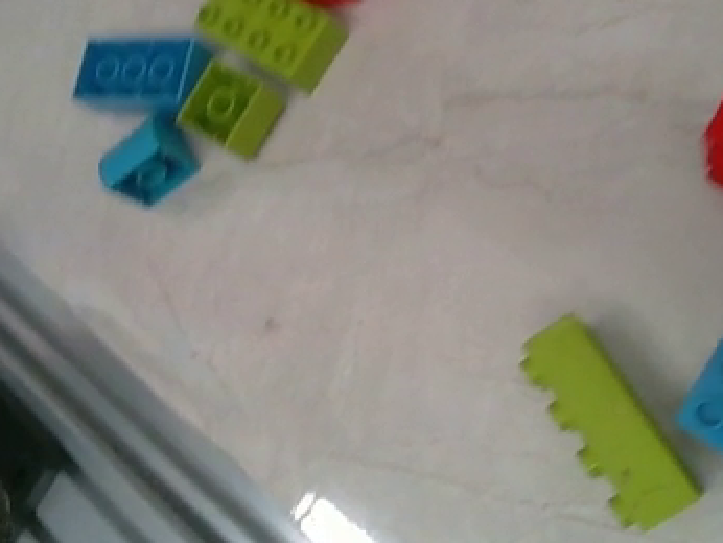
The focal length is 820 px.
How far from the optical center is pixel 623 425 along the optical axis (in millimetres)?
245

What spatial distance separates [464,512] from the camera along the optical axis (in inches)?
11.42

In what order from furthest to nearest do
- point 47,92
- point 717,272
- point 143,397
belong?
1. point 47,92
2. point 143,397
3. point 717,272

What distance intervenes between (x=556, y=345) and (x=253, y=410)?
0.131 m

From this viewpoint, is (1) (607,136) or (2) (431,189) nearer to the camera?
(1) (607,136)

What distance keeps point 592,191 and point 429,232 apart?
0.063 meters

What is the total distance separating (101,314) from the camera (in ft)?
1.221

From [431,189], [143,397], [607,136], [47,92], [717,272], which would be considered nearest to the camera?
[717,272]

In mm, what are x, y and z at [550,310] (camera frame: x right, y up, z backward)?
(66, -13, -291)

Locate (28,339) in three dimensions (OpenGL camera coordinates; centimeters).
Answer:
(-15.6, -3.2, -38.8)

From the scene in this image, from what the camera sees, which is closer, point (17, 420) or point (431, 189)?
point (431, 189)

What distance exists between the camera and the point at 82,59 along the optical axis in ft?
1.352

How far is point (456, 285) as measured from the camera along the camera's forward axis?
0.307 metres

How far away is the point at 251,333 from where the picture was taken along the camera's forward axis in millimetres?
339

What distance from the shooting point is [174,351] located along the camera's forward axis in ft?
1.155

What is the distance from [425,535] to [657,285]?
0.118 meters

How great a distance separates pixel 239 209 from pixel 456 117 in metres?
0.102

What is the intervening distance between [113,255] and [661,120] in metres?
0.242

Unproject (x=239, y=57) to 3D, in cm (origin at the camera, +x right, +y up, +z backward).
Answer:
(-5.6, 9.8, -37.0)

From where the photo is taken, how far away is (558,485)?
0.279 m

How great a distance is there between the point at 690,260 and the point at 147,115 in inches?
9.62

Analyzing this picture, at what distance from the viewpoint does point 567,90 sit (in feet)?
0.998

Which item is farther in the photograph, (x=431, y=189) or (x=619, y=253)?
(x=431, y=189)
